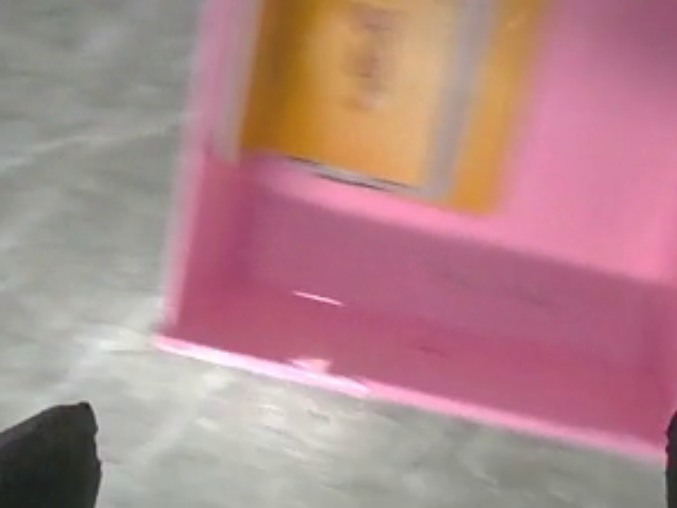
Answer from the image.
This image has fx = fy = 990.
distance from camera to point x=209, y=474? Roughly is fine. Answer in a sentence.
Its depth is about 0.36 m.
how far away is point x=165, y=149 from the camera in this shot
Roughly is fine. Tell me briefly.
Roughly 0.34 m.
How far does point x=264, y=58 lie from the point of view of this shot? Roughly is fine. Tell me briefly.
Somewhere near 0.31 m.
what depth is point x=241, y=223 at
Roughly is fine. Tell me briefly.
Close to 0.33 m.
